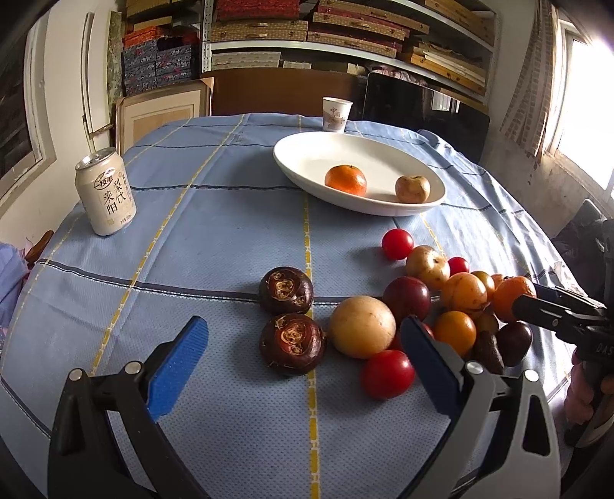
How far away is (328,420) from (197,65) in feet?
5.299

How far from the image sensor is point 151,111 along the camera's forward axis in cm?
97.4

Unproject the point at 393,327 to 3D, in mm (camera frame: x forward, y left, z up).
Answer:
(146, -61, -50)

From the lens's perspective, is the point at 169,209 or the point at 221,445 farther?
the point at 169,209

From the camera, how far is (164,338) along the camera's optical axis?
14.1 centimetres

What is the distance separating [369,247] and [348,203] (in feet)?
0.168

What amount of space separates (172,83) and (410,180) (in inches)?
60.06

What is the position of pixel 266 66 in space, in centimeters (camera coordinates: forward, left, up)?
(102.5, 21.4, 106.0)

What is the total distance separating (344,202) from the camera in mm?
241

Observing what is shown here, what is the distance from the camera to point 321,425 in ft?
0.365

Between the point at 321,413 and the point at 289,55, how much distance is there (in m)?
1.557

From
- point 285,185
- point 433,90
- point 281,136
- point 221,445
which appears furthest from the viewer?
point 433,90

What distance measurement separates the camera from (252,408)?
116 mm

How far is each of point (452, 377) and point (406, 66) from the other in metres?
1.634

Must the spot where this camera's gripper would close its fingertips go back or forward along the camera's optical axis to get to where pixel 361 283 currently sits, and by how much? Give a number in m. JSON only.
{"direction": "forward", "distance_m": 0.070}

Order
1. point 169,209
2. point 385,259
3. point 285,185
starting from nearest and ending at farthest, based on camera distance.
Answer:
point 385,259
point 169,209
point 285,185

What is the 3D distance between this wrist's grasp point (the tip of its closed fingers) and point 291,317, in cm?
2.1

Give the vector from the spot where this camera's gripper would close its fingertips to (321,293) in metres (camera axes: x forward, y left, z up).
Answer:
(0.059, -0.014, 0.002)

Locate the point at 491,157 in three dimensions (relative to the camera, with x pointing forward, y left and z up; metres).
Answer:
(1.208, -1.365, 0.696)

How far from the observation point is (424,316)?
0.504ft

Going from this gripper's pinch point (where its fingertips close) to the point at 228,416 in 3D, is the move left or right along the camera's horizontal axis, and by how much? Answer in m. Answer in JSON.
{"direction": "left", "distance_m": 0.044}

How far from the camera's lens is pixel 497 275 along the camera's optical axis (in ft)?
0.608

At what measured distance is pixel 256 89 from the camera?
3.521 feet

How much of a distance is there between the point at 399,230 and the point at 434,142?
57.8 cm

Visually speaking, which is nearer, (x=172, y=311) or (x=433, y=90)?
(x=172, y=311)

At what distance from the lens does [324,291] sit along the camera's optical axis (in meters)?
0.191
